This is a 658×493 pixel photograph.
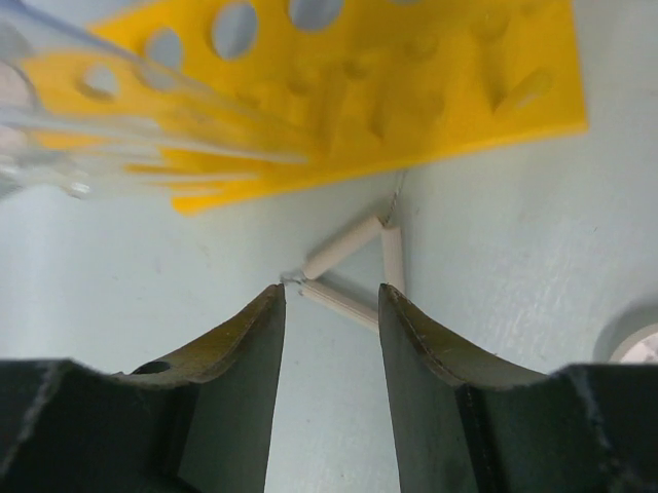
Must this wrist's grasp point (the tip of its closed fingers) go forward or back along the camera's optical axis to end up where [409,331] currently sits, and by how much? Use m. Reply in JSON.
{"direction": "back", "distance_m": 0.053}

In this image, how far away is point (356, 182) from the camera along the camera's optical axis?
0.228 meters

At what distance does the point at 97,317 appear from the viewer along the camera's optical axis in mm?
294

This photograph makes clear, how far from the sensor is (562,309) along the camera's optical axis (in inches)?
8.26

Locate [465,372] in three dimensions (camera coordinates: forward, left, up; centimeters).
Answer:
(7.1, -2.3, -2.2)

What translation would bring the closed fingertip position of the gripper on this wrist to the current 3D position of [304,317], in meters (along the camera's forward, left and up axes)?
(0.100, 0.017, -0.026)

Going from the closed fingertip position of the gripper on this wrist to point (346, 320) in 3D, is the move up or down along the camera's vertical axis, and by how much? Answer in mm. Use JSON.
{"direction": "down", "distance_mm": 26}

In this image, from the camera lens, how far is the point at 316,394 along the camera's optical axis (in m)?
0.256

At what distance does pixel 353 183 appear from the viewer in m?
0.229

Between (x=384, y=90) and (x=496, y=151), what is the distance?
0.215 feet

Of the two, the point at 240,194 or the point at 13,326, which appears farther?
the point at 13,326

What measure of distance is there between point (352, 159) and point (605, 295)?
148 millimetres

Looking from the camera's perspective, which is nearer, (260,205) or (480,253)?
(480,253)

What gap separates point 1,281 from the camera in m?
0.314

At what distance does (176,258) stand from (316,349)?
0.364ft

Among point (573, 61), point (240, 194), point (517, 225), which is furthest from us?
point (240, 194)

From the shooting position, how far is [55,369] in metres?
0.034

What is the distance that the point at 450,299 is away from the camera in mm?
224

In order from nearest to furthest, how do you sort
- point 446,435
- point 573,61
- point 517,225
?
1. point 446,435
2. point 573,61
3. point 517,225

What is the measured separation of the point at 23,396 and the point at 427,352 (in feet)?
0.225

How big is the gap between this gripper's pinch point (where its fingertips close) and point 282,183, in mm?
101

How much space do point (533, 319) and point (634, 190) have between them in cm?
8.0

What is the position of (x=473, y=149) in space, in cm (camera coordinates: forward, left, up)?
(20.8, -7.3, 5.2)

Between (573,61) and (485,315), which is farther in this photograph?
(485,315)

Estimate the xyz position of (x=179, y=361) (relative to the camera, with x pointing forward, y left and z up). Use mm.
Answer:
(79, 31, -22)

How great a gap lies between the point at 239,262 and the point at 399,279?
0.101 metres

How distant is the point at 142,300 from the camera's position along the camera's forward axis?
280mm
